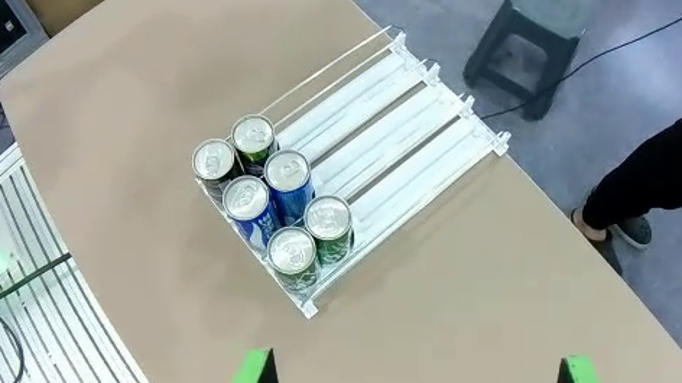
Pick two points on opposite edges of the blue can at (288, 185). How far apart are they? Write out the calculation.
True size ≈ 4.5 cm
Endpoints: (272, 193), (309, 177)
Size in the image = √((309 − 272)² + (193 − 177)²) = 40 px
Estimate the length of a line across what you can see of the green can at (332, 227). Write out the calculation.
True size ≈ 4.3 cm
Endpoints: (311, 233), (351, 223)
Size in the image = √((351 − 311)² + (233 − 223)²) = 41 px
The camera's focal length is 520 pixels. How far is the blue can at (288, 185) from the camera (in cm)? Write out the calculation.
Depth = focal length × true size / size in the image = 520 × 4.5 / 40 = 58.5 cm
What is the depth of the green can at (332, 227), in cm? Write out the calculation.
Depth = focal length × true size / size in the image = 520 × 4.3 / 41 = 54.5 cm
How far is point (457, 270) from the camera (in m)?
0.694
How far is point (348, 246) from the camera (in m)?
0.609
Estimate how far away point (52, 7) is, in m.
1.557
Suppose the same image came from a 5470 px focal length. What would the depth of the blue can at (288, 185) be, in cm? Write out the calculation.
Depth = focal length × true size / size in the image = 5470 × 4.5 / 40 = 615.4 cm
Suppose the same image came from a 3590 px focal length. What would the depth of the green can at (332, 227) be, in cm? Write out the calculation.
Depth = focal length × true size / size in the image = 3590 × 4.3 / 41 = 376.5 cm
